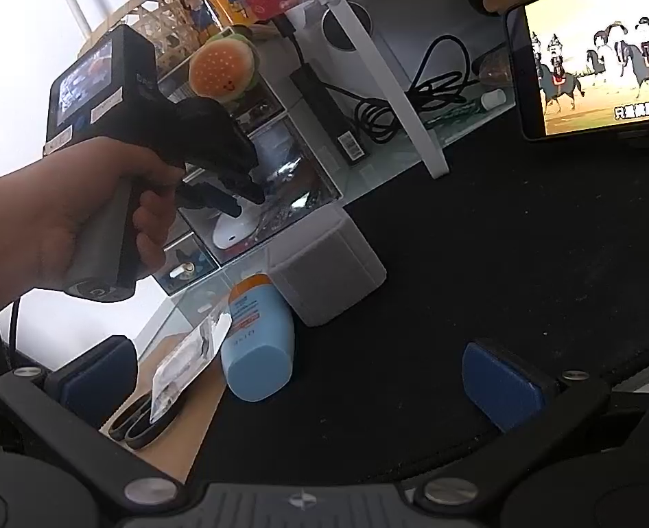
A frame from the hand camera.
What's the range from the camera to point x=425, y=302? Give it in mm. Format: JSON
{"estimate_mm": 222}

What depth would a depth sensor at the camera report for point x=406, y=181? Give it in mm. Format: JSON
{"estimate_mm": 378}

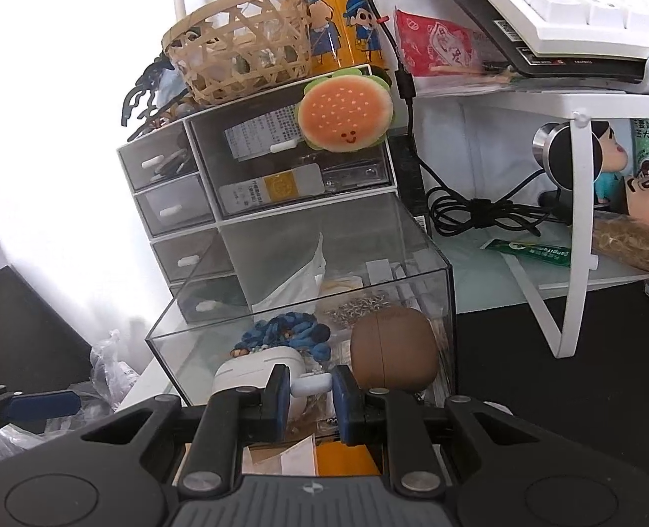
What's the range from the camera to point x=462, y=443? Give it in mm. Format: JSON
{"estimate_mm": 68}

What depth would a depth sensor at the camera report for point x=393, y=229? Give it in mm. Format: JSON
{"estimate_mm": 280}

